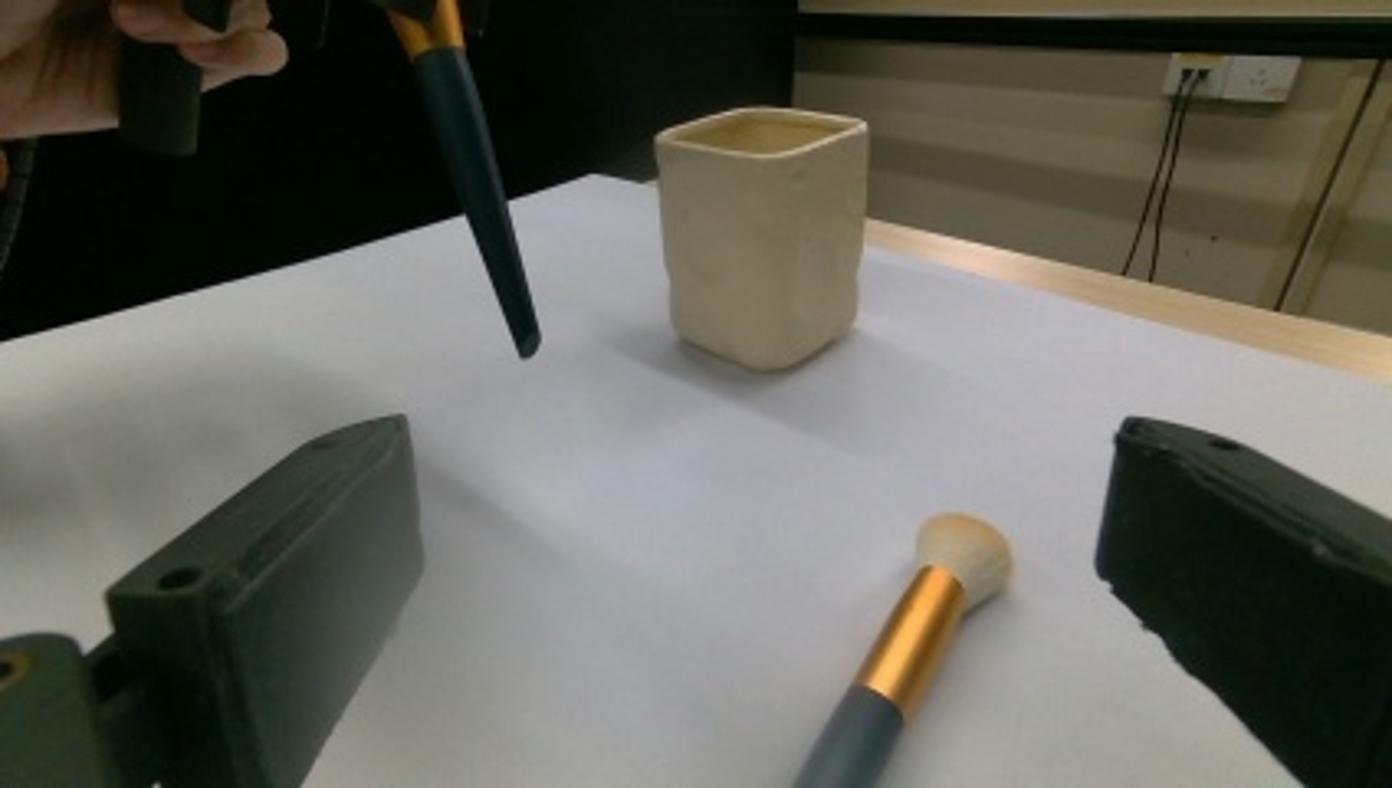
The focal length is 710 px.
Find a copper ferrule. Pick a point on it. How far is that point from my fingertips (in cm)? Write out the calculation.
Where the fingertips would meet: at (751, 447), depth ≈ 11.2 cm
Copper ferrule: at (897, 671), depth ≈ 19.0 cm
Forward = object depth - fingertip depth = 19.0 - 11.2 = 7.8 cm
Right of the fingertips ≈ 4.6 cm
Down from the fingertips ≈ 6.6 cm
Distance = sqrt(forward^2 + right^2 + down^2) = sqrt(7.8^2 + 4.6^2 + 6.6^2) = 11.2 cm
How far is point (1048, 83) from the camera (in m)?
1.298
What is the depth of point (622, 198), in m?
0.618
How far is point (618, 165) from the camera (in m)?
1.135
